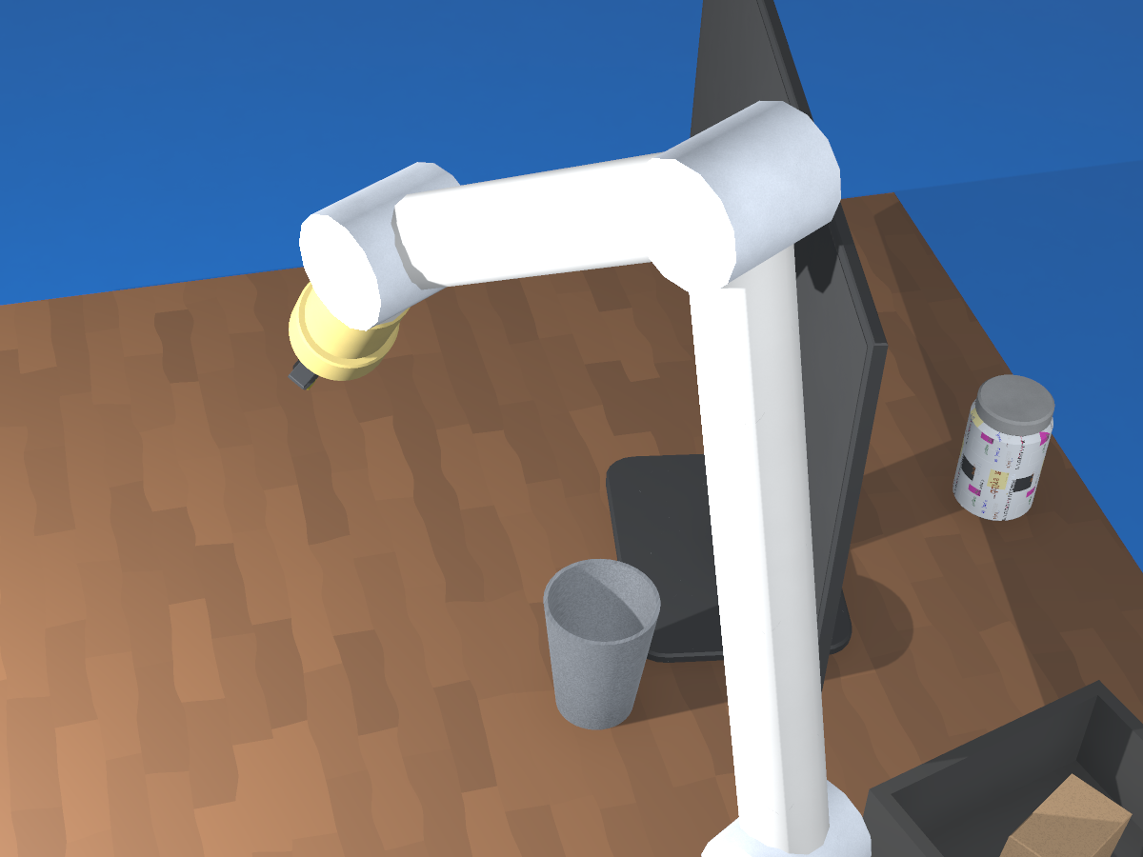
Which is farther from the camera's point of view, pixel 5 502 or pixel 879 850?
pixel 5 502

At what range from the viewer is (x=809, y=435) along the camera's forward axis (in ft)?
4.00

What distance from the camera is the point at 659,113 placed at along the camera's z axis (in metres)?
3.64

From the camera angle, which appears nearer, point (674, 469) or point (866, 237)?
point (674, 469)

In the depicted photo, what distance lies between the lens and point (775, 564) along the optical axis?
3.360ft

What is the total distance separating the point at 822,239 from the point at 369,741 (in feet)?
1.67

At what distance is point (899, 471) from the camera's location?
164.8 centimetres

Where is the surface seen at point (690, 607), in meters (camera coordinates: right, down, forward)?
(0.090, 0.137, 1.511)

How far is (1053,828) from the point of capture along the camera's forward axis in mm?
1257

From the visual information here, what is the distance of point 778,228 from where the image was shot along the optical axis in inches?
35.98

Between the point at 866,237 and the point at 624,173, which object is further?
the point at 866,237

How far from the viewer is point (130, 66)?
368.6 cm

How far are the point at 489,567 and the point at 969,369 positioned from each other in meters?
0.49

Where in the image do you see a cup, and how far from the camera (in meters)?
(600,615), 1.439 meters

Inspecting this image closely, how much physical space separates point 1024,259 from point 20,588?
2.23 metres

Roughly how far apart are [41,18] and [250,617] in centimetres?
259.8

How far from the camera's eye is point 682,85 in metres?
3.71

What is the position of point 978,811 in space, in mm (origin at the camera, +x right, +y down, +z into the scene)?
(285, 268, 1387)
